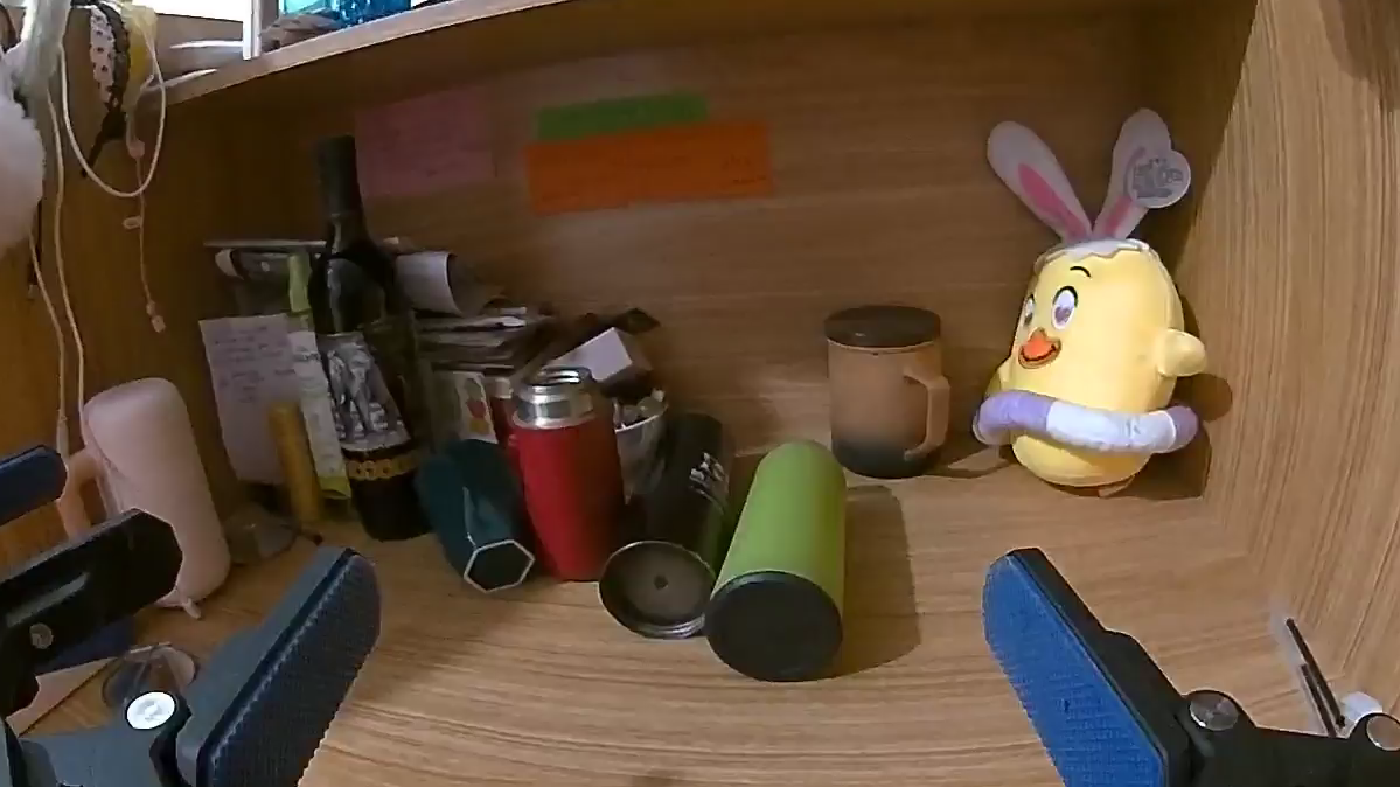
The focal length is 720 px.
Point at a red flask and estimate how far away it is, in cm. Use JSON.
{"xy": [564, 452], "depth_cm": 41.0}
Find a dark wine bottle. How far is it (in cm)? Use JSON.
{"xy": [356, 304], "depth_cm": 46.0}
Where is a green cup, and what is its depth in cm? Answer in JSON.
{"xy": [772, 620], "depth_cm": 31.9}
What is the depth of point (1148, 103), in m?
0.460
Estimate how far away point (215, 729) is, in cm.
6.2
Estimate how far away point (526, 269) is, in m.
0.633
